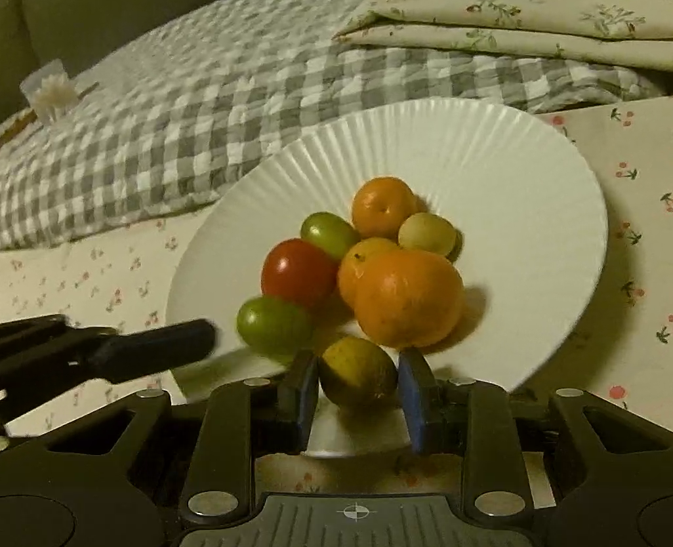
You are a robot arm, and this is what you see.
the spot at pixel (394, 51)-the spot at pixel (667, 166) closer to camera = spot at pixel (667, 166)
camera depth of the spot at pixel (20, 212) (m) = 0.46
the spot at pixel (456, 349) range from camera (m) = 0.19
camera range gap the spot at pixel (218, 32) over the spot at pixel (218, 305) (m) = 0.31
